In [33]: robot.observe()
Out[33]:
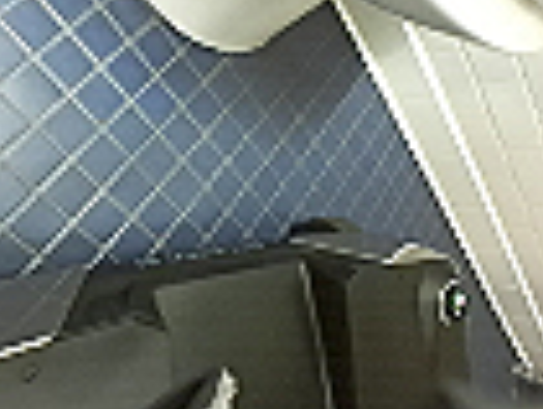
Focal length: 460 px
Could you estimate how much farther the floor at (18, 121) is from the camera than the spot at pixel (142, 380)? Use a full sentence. Depth-wise, the floor at (18, 121) exceeds the spot at pixel (142, 380) by 202 millimeters.
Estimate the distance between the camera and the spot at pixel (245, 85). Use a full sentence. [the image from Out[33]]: The camera depth at the spot at pixel (245, 85) is 711 millimeters.
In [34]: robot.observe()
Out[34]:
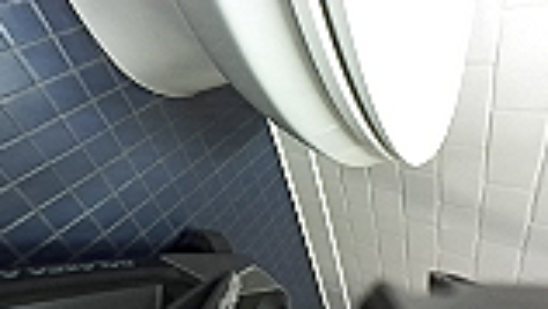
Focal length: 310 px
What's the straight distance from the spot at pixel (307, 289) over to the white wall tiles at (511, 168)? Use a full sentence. The real-world distance between the spot at pixel (307, 289) and the white wall tiles at (511, 168) is approximately 771 millimeters.
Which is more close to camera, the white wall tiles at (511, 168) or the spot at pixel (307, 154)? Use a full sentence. The white wall tiles at (511, 168) and the spot at pixel (307, 154) differ in depth, and the closer of them is the white wall tiles at (511, 168).
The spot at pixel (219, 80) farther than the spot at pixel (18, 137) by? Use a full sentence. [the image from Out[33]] The depth offset of the spot at pixel (219, 80) relative to the spot at pixel (18, 137) is 152 millimeters.
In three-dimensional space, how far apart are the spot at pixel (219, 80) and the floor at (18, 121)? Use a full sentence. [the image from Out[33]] The floor at (18, 121) lies at a distance from the spot at pixel (219, 80) of about 274 millimeters.
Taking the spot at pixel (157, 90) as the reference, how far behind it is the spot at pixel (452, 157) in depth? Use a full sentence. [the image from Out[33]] How much farther the spot at pixel (452, 157) is than the spot at pixel (157, 90) from the camera: 289 millimeters.
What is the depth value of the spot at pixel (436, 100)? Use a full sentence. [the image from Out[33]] The z-distance from the camera to the spot at pixel (436, 100) is 852 millimeters.
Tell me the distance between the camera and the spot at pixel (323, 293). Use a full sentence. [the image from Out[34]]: The camera is separated from the spot at pixel (323, 293) by 1115 millimeters.
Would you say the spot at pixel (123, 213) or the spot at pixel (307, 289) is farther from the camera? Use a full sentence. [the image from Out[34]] Of the spot at pixel (123, 213) and the spot at pixel (307, 289), the one farther from the camera is the spot at pixel (307, 289).
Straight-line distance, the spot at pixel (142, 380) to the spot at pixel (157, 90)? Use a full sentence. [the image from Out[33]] The direct distance between the spot at pixel (142, 380) and the spot at pixel (157, 90) works out to 414 millimeters.
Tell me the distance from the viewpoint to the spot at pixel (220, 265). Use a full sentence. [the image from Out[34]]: Looking through the camera, the spot at pixel (220, 265) is about 492 millimeters away.
